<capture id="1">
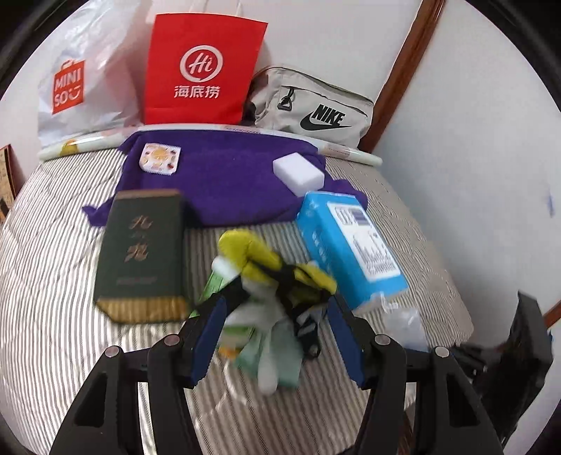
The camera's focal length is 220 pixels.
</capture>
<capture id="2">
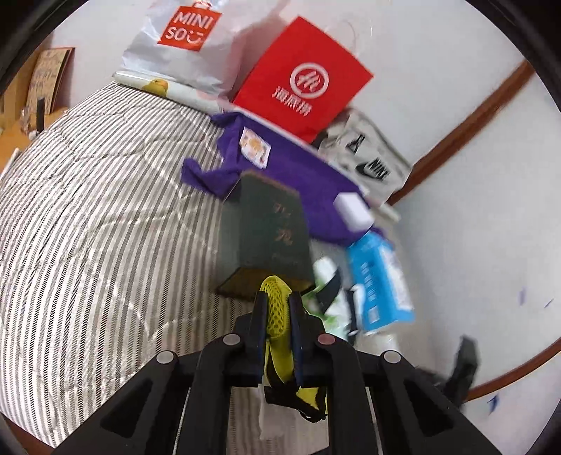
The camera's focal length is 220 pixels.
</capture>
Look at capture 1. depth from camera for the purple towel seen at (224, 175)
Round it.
13 inches
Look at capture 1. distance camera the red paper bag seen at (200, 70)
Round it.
12 inches
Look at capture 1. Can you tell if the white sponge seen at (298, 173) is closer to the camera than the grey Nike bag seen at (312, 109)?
yes
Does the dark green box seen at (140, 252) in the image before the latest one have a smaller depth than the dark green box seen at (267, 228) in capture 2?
yes
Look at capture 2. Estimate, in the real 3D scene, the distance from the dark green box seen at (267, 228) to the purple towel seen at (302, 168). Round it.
12 inches
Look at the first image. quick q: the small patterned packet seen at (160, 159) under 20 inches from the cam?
yes
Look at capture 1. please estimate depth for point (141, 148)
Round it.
11 inches
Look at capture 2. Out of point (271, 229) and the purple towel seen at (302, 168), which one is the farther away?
the purple towel seen at (302, 168)
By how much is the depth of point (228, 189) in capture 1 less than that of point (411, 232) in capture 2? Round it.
17 inches
